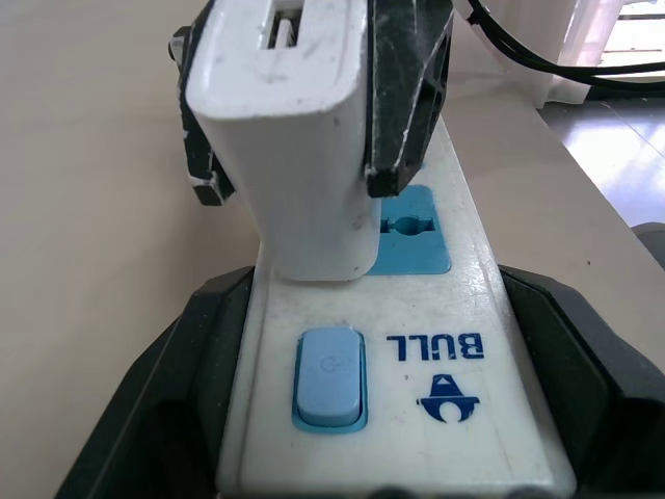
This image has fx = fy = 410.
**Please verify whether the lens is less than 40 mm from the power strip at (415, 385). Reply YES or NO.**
NO

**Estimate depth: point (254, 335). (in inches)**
Around 3.3 in

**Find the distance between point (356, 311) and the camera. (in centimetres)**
Around 8.6 cm

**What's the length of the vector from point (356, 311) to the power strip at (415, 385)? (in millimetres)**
Around 19 mm

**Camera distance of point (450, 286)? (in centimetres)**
Around 9.0 cm

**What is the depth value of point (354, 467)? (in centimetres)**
Around 6.5 cm

